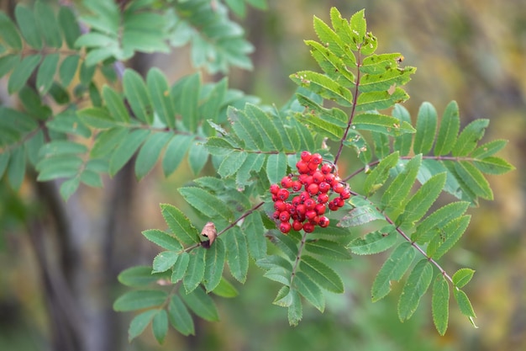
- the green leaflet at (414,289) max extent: 2 inches
